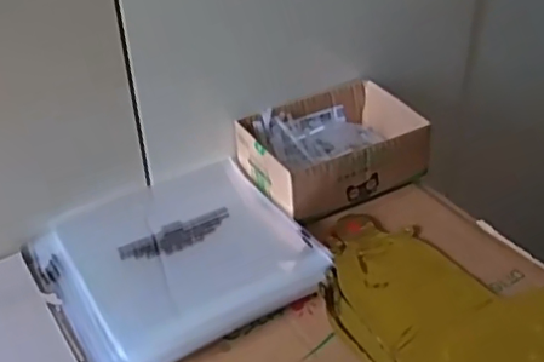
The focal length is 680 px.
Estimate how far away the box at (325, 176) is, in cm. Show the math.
Edge pixels: (249, 179), (426, 118)
True size: about 20.7 cm
Size in pixels = sqrt((426 - 249)^2 + (179 - 118)^2) = 187 px
Distance = focal length * true size / size in pixels = 680 * 20.7 / 187 = 75.3 cm
